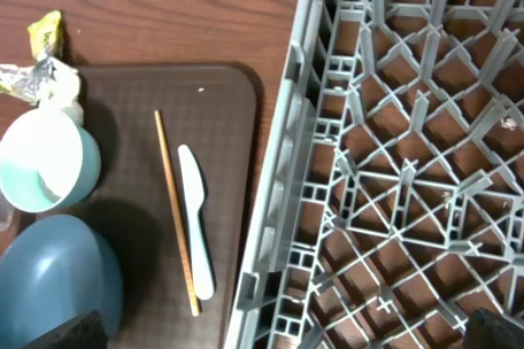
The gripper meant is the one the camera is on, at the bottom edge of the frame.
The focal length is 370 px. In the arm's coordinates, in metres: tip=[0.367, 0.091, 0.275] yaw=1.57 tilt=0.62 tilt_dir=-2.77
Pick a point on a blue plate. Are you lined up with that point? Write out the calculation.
Blue plate: pixel (53, 281)
Where the gripper would land, going straight down: (361, 279)
Offset right in the image: about -0.358 m
Offset up in the image: about -0.008 m
Image right, in the arm's axes = (cos(yaw), sin(yaw)) = (cos(1.57), sin(1.57)) = (0.001, 1.000)
Image up, in the arm's axes = (-sin(yaw), cos(yaw)) = (-1.000, 0.001)
Move = offset right * image right + offset up * image up = -0.358 * (0.001, 1.000) + (-0.008) * (-1.000, 0.001) = (0.008, -0.358) m
New position = tip + move = (0.367, 0.091) + (0.008, -0.358) = (0.375, -0.267) m
Distance to move = sqrt(0.008^2 + (-0.358)^2) = 0.358 m
Lined up (within 0.02 m)? 0.358 >= 0.02, so no
